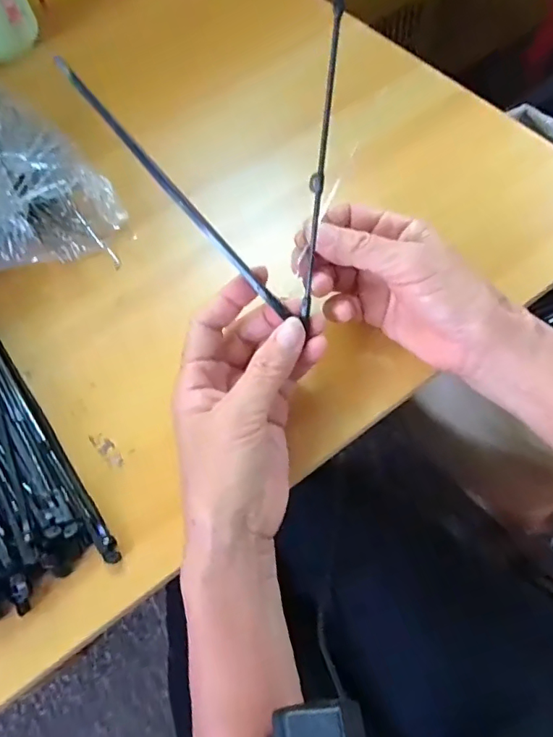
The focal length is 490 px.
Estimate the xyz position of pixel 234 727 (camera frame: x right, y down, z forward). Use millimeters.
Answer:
(-18, 158, 218)

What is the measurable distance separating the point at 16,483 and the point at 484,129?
17.38 inches

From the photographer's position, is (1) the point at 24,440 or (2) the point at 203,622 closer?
(2) the point at 203,622

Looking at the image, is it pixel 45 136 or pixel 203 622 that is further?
pixel 45 136

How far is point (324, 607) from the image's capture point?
15.46 inches

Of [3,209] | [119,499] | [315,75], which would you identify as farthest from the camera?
[315,75]

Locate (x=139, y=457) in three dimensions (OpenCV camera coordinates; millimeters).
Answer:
(-85, 55, 304)

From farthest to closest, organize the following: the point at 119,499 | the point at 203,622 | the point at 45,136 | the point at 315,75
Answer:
the point at 315,75, the point at 45,136, the point at 119,499, the point at 203,622

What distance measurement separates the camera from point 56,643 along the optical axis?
272 millimetres

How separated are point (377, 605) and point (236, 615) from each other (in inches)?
8.10

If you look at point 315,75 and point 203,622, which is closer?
point 203,622

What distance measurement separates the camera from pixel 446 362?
279 mm

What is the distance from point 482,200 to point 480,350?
247mm

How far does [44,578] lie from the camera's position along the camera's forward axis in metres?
0.275

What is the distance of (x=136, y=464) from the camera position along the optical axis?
0.991ft

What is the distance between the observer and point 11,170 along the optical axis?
1.227 ft

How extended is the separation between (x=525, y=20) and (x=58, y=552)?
153.3cm

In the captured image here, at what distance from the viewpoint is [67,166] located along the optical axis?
38.5cm

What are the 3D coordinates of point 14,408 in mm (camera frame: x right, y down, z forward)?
(-167, 26, 314)

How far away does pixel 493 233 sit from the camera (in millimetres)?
457

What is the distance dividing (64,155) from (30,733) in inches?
29.99

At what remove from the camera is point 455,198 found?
46.8 cm

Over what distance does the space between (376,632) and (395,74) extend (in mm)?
477
